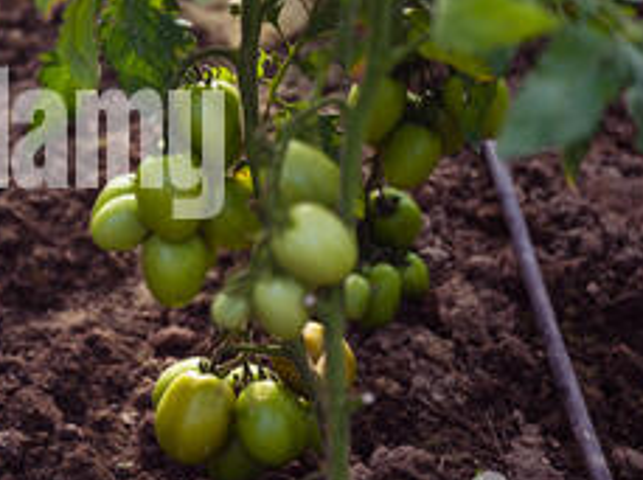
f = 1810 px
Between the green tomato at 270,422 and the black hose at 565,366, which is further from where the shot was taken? the black hose
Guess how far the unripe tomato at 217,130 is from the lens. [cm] roughly 120 centimeters
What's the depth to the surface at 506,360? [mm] roughly 1513 millimeters
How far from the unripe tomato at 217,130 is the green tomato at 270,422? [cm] roughly 22 centimeters
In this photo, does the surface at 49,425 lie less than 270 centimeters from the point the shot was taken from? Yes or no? yes
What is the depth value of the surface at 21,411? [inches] roughly 58 inches
